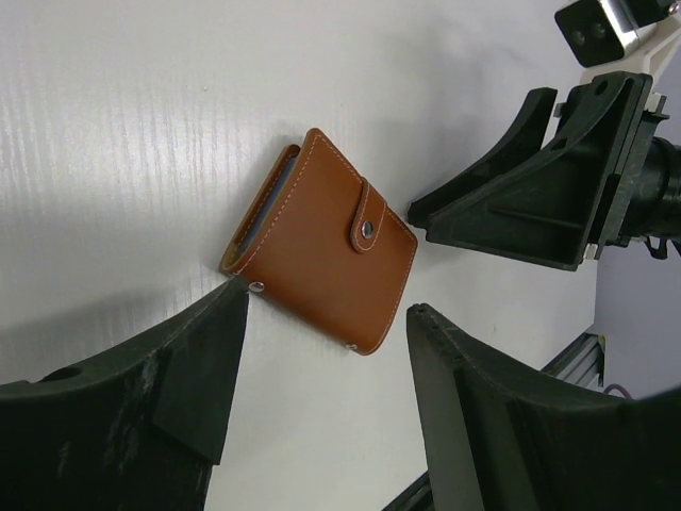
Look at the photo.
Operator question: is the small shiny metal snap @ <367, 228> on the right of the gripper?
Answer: Yes.
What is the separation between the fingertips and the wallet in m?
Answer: 0.053
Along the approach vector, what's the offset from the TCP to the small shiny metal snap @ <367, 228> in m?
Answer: 0.069
